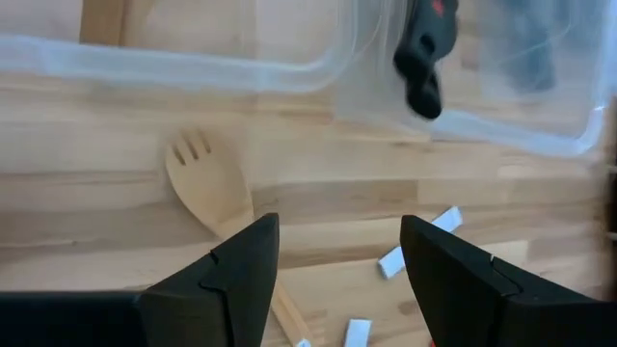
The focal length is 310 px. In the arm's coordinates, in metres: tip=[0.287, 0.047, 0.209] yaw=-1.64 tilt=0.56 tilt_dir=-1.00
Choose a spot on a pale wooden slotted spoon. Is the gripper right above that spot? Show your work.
Pale wooden slotted spoon: pixel (206, 180)
Spot straight below the gripper: (225, 193)
Gap right in the image ≈ -0.017 m
Gap up in the image ≈ 0.012 m
Image right, in the arm's axes = (cos(yaw), sin(yaw)) = (cos(-1.64), sin(-1.64)) = (-0.069, -0.998)
Image up, in the arm's axes = (-sin(yaw), cos(yaw)) = (0.998, -0.069)
Move = gap right × image right + gap up × image up = -0.017 × (-0.069, -0.998) + 0.012 × (0.998, -0.069) = (0.013, 0.016) m
Goal = tip + move = (0.287, 0.047) + (0.013, 0.016) = (0.300, 0.063) m
Length of the move = √(0.013² + 0.016²) = 0.021 m
Lined up (within 0.02 m)? 0.021 ≥ 0.02, so no
